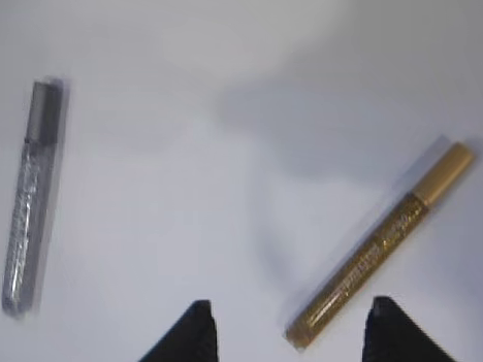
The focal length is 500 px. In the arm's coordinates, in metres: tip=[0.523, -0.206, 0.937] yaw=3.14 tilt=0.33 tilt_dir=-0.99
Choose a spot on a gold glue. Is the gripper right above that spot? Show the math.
Gold glue: pixel (382, 245)
Going straight down, the gripper lands at: (334, 213)
Error right in the image ≈ 0.024 m
Error up in the image ≈ -0.014 m
Image right, in the arm's axes = (cos(yaw), sin(yaw)) = (cos(3.14), sin(3.14)) = (-1.000, 0.002)
Image up, in the arm's axes = (-sin(yaw), cos(yaw)) = (-0.002, -1.000)
Move = error right × image right + error up × image up = 0.024 × (-1.000, 0.002) + (-0.014) × (-0.002, -1.000) = (-0.024, 0.014) m
New position = tip + move = (0.523, -0.206) + (-0.024, 0.014) = (0.499, -0.192) m
Distance to move = √((-0.024)² + 0.014²) = 0.028 m
Lined up (within 0.02 m)? 0.028 ≥ 0.02, so no
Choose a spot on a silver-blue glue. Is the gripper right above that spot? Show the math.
Silver-blue glue: pixel (29, 197)
Going straight down, the gripper lands at: (334, 213)
Error right in the image ≈ -0.167 m
Error up in the image ≈ 0.007 m
Image right, in the arm's axes = (cos(yaw), sin(yaw)) = (cos(3.14), sin(3.14)) = (-1.000, 0.002)
Image up, in the arm's axes = (-sin(yaw), cos(yaw)) = (-0.002, -1.000)
Move = error right × image right + error up × image up = -0.167 × (-1.000, 0.002) + 0.007 × (-0.002, -1.000) = (0.167, -0.007) m
New position = tip + move = (0.523, -0.206) + (0.167, -0.007) = (0.690, -0.213) m
Distance to move = √(0.167² + (-0.007)²) = 0.167 m
Lined up (within 0.02 m)? 0.167 ≥ 0.02, so no
